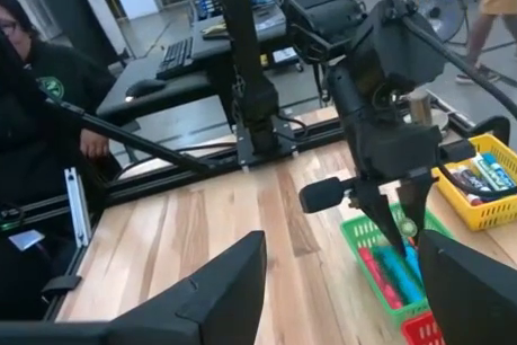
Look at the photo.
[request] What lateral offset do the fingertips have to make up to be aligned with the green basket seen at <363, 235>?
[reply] 63 millimetres right
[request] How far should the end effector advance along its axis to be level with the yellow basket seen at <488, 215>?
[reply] 331 millimetres
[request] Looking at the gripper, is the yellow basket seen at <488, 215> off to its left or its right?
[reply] Right
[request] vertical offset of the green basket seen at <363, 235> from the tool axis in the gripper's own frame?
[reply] 188 millimetres down
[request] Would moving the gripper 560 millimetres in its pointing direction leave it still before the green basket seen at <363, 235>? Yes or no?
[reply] No
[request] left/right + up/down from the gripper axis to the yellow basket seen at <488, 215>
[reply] 223 millimetres right; 154 millimetres down
